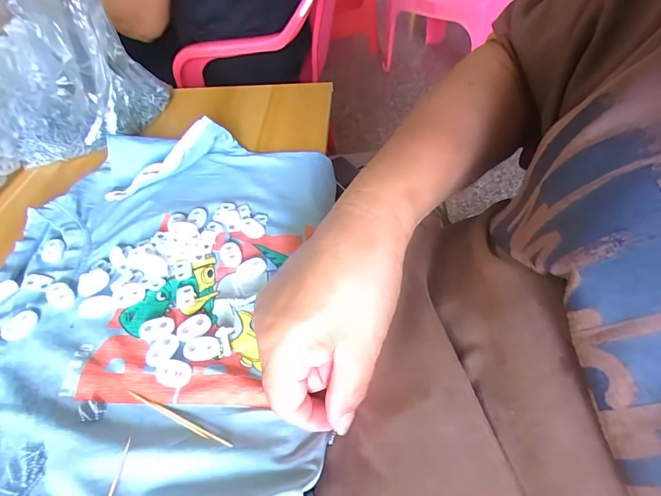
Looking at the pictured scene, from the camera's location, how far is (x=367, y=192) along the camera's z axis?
0.20 meters

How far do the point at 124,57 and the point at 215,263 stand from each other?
29.2 centimetres

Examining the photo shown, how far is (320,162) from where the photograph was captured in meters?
0.37

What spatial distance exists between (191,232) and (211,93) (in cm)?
27.3

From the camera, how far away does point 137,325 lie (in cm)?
26.8

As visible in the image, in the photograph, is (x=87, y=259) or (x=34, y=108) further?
(x=34, y=108)

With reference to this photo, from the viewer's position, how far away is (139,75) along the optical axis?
17.77 inches

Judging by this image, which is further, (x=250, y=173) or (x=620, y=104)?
(x=250, y=173)

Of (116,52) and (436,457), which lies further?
(116,52)

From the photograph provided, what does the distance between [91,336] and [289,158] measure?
0.22 metres

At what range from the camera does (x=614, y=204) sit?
0.434ft

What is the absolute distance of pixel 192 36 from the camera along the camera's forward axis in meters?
0.78

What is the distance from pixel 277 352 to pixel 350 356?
0.04 meters

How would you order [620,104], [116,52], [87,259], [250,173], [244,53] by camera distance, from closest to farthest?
[620,104] → [87,259] → [250,173] → [116,52] → [244,53]

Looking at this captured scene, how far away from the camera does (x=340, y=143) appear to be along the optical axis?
4.539 feet

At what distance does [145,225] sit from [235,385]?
0.17 meters

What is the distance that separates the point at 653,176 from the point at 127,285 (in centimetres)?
30.3

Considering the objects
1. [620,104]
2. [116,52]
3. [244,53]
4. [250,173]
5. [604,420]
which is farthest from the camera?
[244,53]

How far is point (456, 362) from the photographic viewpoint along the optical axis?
174mm

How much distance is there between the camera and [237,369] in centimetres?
24.0

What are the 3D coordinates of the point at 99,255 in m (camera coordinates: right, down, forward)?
(-0.186, 0.006, 0.312)

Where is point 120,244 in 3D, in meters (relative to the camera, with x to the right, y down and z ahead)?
(-0.171, -0.003, 0.316)

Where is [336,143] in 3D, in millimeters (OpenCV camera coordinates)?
(21, -372, 1377)
